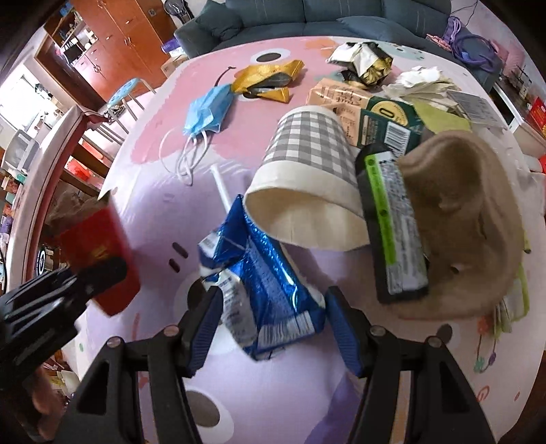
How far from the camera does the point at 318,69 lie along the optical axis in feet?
0.691

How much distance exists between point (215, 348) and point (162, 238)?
0.354 feet

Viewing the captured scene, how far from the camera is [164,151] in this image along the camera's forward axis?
0.212m

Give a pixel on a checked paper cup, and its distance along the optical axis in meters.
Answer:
[307,184], 0.085 meters

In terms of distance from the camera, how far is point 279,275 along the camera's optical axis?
11.4 cm

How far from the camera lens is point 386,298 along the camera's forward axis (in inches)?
3.28

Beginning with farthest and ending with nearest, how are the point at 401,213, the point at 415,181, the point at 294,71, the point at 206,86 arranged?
the point at 206,86 > the point at 294,71 > the point at 415,181 > the point at 401,213

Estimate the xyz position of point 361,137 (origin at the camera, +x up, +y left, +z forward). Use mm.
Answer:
(80, -71, 147)

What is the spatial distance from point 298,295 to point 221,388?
10.1cm

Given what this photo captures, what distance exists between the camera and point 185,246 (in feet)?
0.542

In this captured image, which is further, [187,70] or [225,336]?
[187,70]

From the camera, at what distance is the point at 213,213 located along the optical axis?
169mm

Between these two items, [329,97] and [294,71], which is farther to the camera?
[294,71]

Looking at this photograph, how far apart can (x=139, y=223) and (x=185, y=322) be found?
15.5cm

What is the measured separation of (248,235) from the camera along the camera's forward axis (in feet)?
0.412

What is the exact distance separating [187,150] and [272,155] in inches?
6.00

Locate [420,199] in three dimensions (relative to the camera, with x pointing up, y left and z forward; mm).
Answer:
(24, -99, 114)

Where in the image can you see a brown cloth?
[461, 222]

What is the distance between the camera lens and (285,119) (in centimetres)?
12.1

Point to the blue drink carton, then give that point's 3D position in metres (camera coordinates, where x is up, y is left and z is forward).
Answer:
(263, 283), at (-0.028, 0.006, 0.119)
